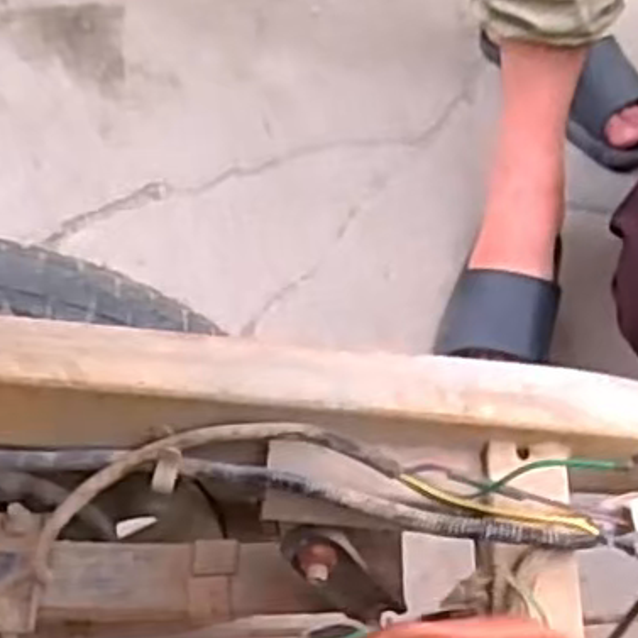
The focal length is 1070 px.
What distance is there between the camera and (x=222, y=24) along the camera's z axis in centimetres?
135.5

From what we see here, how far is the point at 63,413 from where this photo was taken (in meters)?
0.512

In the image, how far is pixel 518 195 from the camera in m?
1.074

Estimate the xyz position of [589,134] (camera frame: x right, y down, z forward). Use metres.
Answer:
(0.303, -0.201, 1.251)

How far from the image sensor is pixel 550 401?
528 mm

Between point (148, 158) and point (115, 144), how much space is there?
4.1 cm

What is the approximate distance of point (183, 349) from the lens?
0.515 metres

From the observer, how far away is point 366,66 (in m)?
1.330

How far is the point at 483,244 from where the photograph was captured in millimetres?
1102

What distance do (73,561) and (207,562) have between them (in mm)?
83

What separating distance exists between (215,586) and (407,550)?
0.116 metres

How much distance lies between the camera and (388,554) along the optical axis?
0.598 meters

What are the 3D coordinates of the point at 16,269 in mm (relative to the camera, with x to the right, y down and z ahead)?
(-166, -25, 588)

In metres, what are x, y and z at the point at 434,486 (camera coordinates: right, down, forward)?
(0.053, 0.078, 0.490)

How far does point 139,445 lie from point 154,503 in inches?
10.84

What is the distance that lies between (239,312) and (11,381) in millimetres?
631

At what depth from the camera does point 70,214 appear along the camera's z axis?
118.4 centimetres
